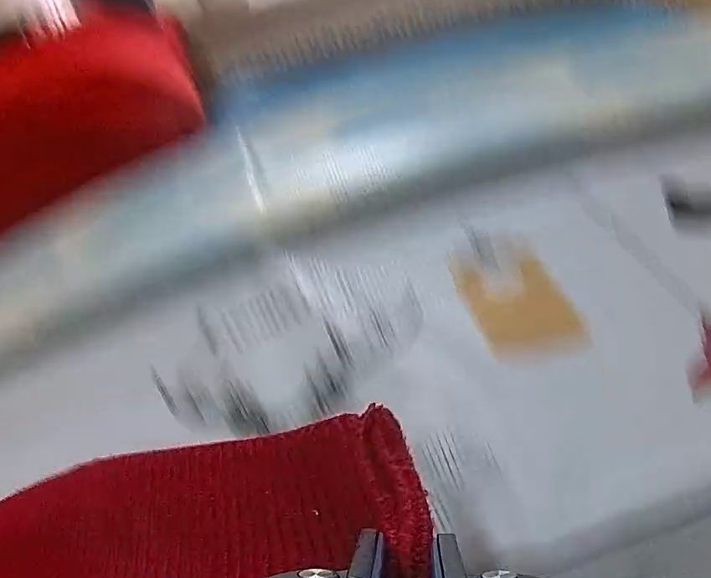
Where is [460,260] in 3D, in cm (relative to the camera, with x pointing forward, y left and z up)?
(43.8, -7.3, 2.0)

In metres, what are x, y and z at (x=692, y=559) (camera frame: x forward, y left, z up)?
(0.210, -0.136, -0.105)

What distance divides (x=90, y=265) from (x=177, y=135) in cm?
22.2

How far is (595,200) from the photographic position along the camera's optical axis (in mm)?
462

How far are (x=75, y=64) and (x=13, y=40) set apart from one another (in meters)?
0.163

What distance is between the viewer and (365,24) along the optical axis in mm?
1173

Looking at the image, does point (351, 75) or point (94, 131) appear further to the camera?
point (351, 75)

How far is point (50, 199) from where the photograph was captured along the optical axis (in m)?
0.736

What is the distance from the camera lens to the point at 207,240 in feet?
1.843

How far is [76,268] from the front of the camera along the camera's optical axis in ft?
2.044

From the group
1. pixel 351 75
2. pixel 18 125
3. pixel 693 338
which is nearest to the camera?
pixel 693 338

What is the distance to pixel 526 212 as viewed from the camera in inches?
18.65

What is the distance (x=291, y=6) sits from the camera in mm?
1145

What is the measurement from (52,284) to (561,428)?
537 millimetres

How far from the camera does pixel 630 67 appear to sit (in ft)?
2.254

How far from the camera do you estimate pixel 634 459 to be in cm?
26.2

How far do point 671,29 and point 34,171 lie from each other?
887 millimetres

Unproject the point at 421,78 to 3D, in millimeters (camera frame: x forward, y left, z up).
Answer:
(806, -82, 283)

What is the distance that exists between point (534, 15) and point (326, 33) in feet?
1.301

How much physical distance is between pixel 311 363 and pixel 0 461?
257 mm

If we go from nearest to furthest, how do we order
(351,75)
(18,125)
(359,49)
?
(18,125), (351,75), (359,49)

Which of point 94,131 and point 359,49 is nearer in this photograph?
point 94,131

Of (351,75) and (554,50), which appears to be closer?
(554,50)
